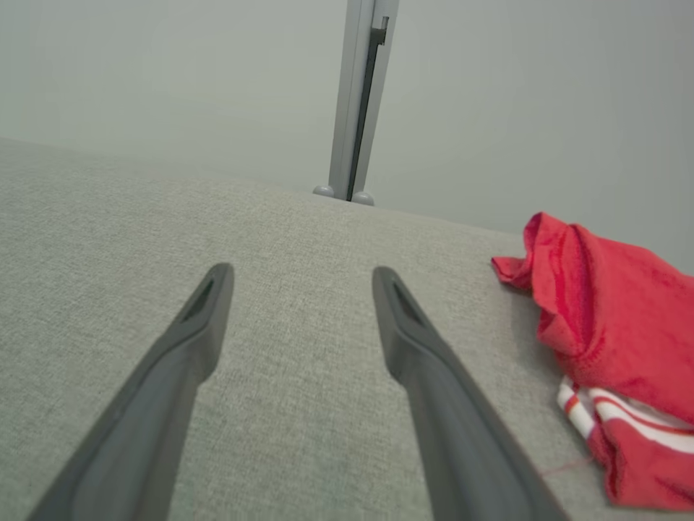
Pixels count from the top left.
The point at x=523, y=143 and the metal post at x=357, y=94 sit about 24.8 cm from each other.
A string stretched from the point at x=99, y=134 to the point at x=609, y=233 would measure 93.5 cm.
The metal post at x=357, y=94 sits 53.5 cm from the camera.
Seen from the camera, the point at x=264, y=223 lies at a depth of 26.7 cm.
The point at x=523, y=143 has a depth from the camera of 52.2 cm.
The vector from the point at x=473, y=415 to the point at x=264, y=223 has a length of 22.6 cm.
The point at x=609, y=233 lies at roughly 56.5 cm from the camera.
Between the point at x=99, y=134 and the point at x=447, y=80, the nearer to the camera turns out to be the point at x=447, y=80.
